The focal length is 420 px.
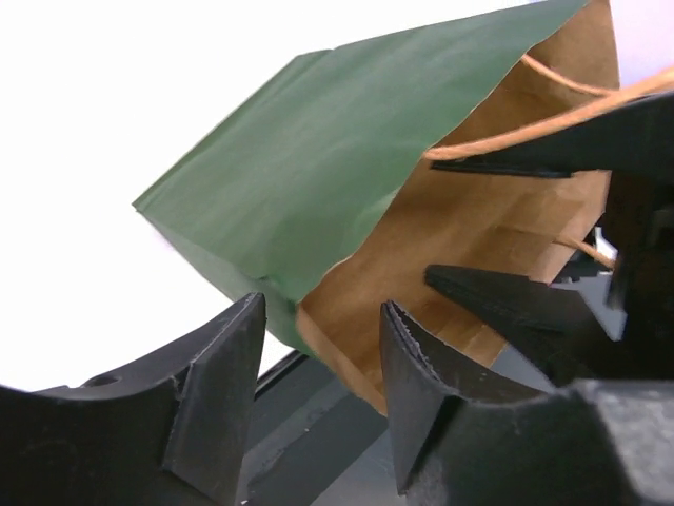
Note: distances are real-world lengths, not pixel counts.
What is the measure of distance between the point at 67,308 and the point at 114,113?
0.563 ft

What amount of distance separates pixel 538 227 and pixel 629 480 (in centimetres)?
24.3

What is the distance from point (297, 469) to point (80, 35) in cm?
45.4

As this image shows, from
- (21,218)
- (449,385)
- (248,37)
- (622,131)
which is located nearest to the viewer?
(449,385)

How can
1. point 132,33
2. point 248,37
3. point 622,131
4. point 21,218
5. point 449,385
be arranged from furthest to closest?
point 248,37 > point 132,33 > point 21,218 > point 622,131 > point 449,385

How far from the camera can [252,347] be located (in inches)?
5.01

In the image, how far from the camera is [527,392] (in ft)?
0.229

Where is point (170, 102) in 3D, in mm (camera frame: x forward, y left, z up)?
(378, 151, 142)

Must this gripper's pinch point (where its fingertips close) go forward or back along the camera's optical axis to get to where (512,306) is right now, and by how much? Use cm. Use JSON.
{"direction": "forward", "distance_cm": 2.7}

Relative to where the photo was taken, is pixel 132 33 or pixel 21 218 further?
pixel 132 33

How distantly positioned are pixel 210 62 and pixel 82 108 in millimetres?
121

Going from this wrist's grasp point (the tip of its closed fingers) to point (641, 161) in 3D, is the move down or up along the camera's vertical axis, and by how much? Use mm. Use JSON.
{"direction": "up", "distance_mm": 44}

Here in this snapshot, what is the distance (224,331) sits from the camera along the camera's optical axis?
4.11 inches

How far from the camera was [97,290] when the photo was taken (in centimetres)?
35.2

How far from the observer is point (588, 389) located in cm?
3.3

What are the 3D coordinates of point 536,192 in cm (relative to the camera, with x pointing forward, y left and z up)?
(25.0, -12.3, 4.0)

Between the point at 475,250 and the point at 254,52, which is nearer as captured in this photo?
the point at 475,250

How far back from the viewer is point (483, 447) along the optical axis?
0.050 metres

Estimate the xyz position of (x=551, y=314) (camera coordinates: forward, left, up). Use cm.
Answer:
(16.9, -8.9, -2.3)

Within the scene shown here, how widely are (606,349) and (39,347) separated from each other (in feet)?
1.276

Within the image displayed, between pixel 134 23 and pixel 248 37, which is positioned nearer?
pixel 134 23

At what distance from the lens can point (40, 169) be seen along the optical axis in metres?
0.335

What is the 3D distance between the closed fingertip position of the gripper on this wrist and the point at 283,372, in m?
0.298

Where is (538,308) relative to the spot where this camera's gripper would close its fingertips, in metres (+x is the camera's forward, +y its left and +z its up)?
(0.025, -0.091, -0.004)

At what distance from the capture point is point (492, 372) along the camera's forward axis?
0.082 m

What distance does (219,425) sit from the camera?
0.309 ft

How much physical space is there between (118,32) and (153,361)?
38.2cm
